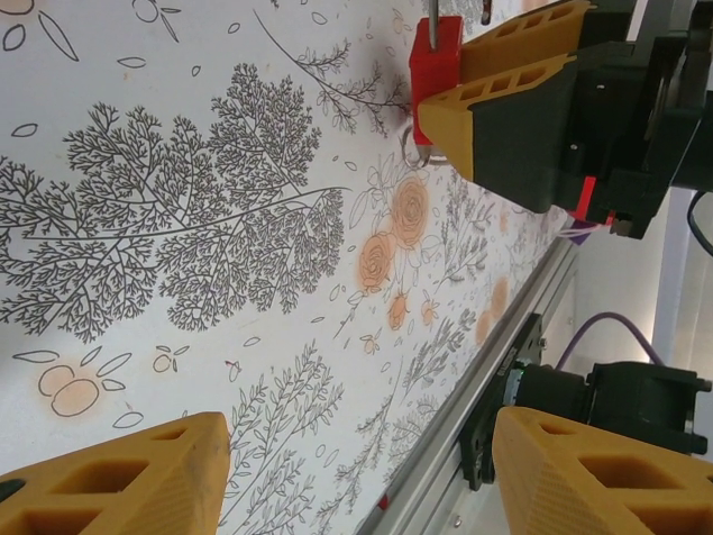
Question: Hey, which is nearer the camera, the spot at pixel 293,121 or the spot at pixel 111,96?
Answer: the spot at pixel 111,96

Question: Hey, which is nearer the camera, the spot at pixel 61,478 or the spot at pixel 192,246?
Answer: the spot at pixel 61,478

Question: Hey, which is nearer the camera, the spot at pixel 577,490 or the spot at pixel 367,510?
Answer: the spot at pixel 577,490

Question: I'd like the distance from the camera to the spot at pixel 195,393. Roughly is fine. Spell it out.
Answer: one hundred forty-six millimetres

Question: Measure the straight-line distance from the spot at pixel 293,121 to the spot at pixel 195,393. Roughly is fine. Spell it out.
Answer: one hundred four millimetres

